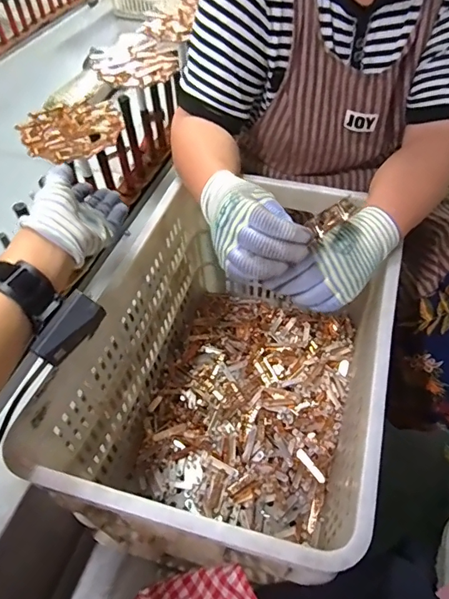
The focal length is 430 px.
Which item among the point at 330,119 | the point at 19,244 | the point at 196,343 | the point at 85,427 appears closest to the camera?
the point at 19,244

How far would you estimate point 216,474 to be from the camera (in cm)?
62.7

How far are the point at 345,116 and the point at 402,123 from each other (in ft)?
0.302

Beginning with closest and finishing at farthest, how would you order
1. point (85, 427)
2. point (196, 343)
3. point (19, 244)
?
1. point (19, 244)
2. point (85, 427)
3. point (196, 343)

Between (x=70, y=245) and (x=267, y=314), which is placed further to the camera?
(x=267, y=314)

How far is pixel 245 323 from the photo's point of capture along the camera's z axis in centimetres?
82.3

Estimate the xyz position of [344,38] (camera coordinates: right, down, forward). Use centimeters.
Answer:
(17.3, -37.0, 65.9)

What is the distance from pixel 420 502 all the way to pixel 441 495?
7.6cm

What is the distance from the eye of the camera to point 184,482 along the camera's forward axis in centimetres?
63.9

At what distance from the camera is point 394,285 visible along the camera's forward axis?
0.536 metres

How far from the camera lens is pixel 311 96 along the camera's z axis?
69.0 centimetres

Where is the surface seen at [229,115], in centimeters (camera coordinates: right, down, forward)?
(0.9, -28.2, 70.9)

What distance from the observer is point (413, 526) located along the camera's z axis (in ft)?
4.058

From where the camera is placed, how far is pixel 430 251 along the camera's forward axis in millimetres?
740

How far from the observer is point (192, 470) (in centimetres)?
65.1

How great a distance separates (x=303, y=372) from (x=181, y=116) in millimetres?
440

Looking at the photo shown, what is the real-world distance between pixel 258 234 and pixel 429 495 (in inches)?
47.49

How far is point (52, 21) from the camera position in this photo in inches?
57.68

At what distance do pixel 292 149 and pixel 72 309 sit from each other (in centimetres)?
49.6

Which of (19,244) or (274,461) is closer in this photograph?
(19,244)

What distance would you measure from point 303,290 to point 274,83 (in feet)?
1.151

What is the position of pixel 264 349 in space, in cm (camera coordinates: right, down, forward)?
(7.2, 9.1, 75.5)

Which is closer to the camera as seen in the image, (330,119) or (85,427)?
(85,427)
